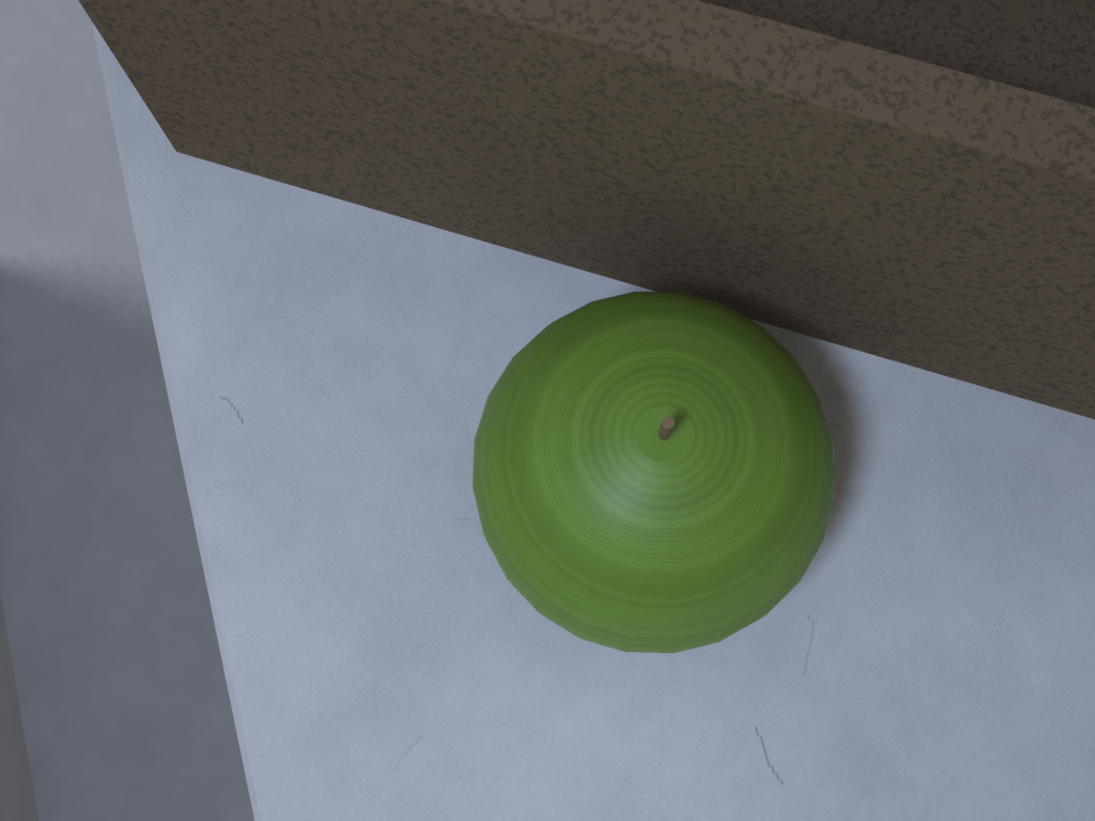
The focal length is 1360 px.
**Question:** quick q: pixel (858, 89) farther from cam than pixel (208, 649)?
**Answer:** No.

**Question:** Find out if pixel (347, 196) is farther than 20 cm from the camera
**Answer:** Yes.

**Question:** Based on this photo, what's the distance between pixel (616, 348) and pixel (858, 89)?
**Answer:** About 7.2 cm.

